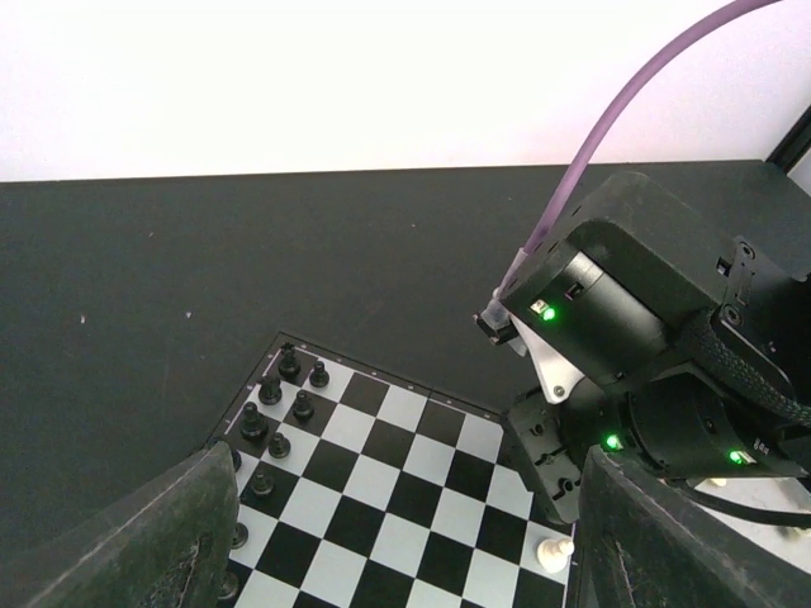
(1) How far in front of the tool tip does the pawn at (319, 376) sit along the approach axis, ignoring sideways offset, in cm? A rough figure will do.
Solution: It's 26 centimeters.
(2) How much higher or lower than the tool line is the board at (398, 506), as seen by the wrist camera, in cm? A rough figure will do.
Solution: That's 20 centimeters down, gripper frame.
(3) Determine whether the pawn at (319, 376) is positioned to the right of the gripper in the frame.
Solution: nope
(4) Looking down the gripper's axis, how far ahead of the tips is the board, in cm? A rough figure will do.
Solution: 18 centimeters ahead.
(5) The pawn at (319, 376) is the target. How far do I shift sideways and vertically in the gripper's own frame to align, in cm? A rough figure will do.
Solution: It's 7 centimeters left and 15 centimeters down in the gripper's frame.
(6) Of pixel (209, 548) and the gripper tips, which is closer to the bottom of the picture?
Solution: Pixel (209, 548) is closer to the bottom edge than the gripper tips.
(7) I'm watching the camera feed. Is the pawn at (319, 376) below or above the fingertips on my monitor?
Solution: The pawn at (319, 376) appears above the fingertips in the picture.
